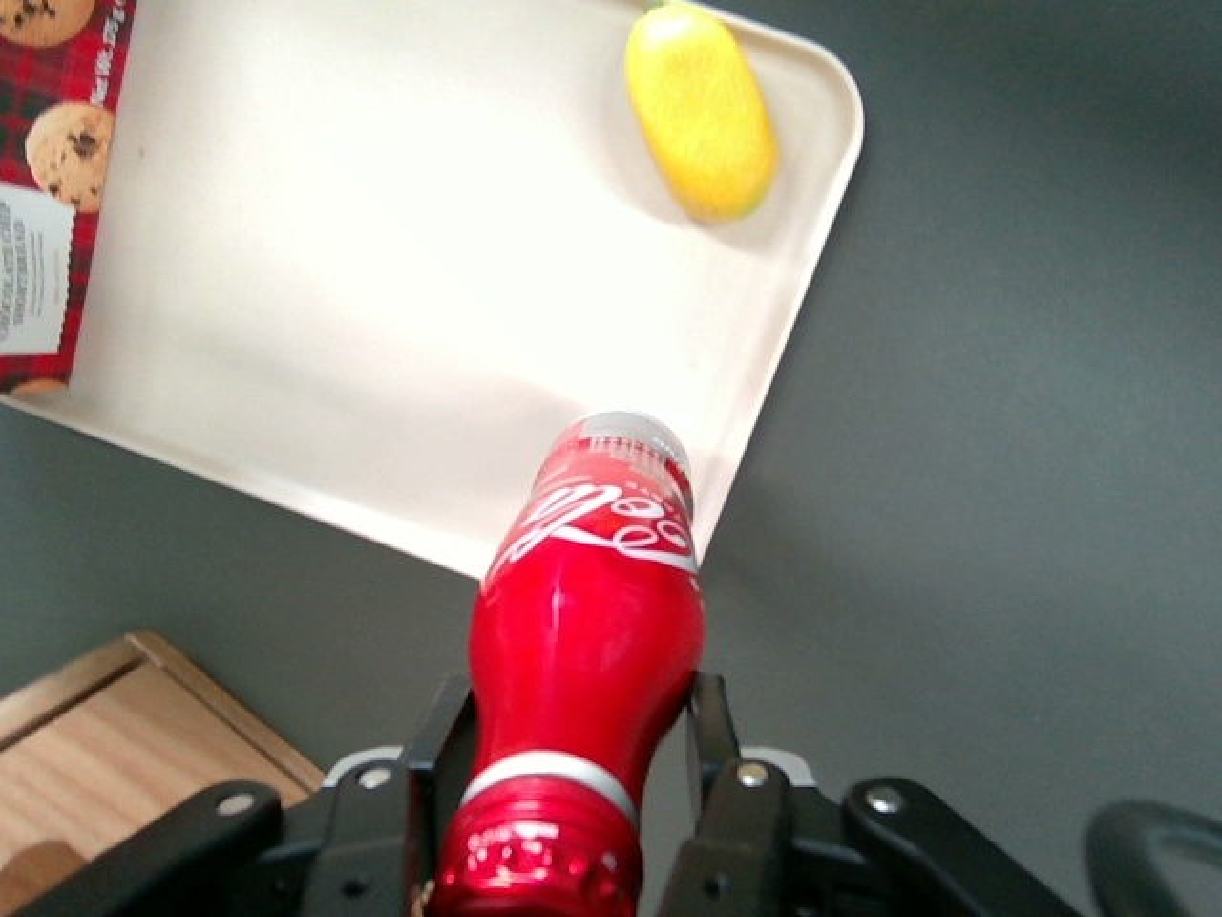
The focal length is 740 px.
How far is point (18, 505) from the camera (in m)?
0.389
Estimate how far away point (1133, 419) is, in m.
0.323
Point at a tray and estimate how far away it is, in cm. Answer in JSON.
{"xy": [396, 247], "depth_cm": 34.0}
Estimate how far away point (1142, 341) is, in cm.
31.7
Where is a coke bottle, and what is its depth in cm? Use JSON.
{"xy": [587, 621], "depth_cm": 13.8}
